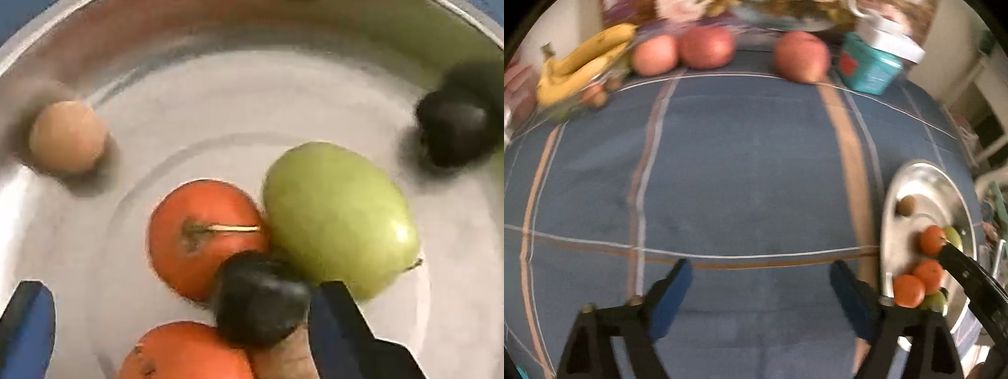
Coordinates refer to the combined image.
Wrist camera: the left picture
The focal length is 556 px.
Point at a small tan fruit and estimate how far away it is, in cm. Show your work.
Pixel: (70, 138)
Edge pixels: (33, 118), (101, 164)
Span in the image = √((101 − 33)² + (164 − 118)²) = 82 px
Real span ≈ 2.8 cm
Distance from the camera = focal length × real span ÷ span in the image = 556 × 2.8 ÷ 82 = 19.0 cm
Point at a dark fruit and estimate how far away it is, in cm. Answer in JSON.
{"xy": [260, 299], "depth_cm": 13.1}
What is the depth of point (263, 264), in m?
0.135
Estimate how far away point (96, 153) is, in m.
0.188
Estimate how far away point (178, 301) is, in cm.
17.2
